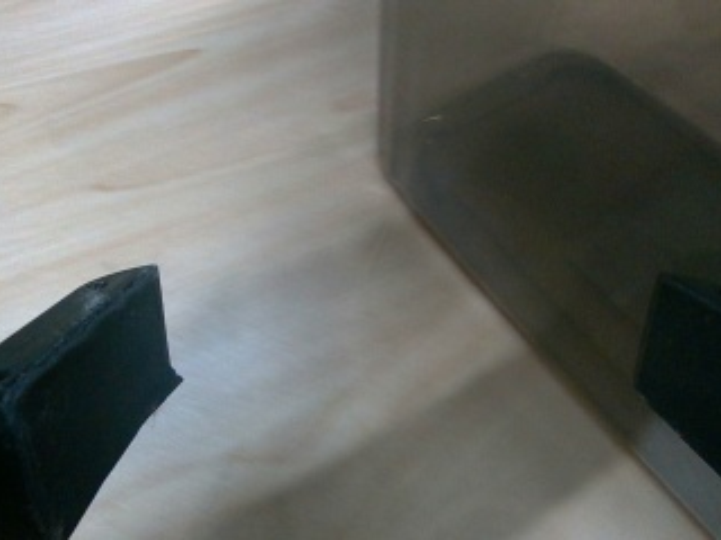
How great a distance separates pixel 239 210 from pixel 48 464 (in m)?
0.116

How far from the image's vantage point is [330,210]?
0.170 m

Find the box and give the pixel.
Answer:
[600, 192]

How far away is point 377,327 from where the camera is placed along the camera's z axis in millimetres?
151

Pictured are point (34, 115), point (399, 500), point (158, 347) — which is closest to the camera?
point (158, 347)

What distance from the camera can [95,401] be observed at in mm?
70

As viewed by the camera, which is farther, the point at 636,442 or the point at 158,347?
the point at 636,442

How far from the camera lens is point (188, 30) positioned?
0.208m

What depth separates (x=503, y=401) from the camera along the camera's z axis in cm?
14.4

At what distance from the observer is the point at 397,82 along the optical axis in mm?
202

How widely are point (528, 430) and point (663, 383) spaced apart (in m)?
0.060

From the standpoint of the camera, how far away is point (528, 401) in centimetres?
14.4

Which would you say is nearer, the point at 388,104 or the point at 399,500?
the point at 399,500

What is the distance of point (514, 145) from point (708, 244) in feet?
0.250

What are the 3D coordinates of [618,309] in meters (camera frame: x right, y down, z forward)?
(0.084, 0.013, 0.159)

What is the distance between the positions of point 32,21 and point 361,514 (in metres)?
0.232

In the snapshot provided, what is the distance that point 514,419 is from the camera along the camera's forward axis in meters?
0.141

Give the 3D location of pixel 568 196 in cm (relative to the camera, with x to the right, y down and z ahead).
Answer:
(7.6, -2.7, 17.9)
